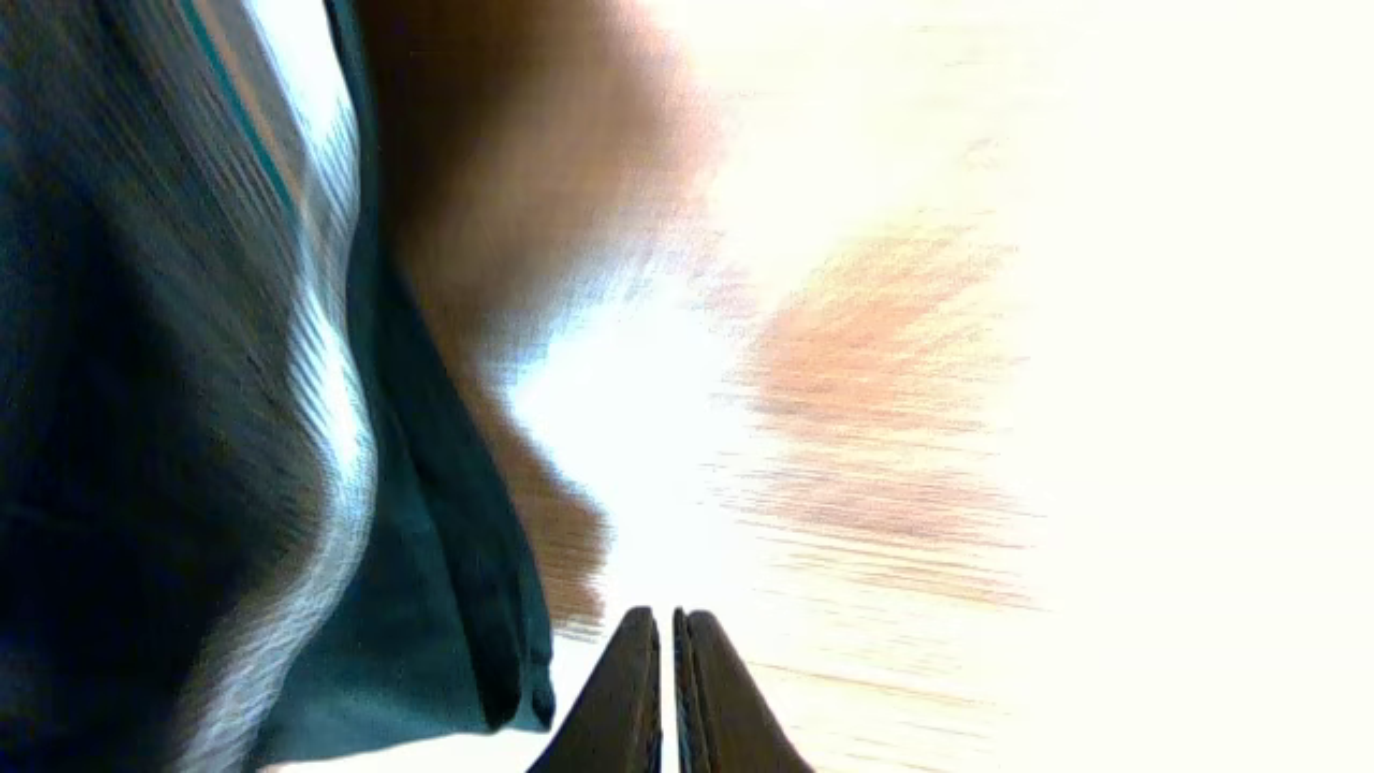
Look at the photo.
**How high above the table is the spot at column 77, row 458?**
Approximately 0.016 m

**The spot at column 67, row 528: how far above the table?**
Approximately 0.020 m

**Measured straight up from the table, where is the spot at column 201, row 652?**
Approximately 0.022 m

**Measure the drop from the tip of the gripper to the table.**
Approximately 0.029 m

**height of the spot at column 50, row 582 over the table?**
Approximately 0.024 m

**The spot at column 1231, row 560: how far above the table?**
Approximately 0.000 m

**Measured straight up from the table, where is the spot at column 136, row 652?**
Approximately 0.025 m

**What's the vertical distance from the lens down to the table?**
Approximately 0.088 m

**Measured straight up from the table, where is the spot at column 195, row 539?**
Approximately 0.015 m

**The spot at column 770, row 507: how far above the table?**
Approximately 0.000 m

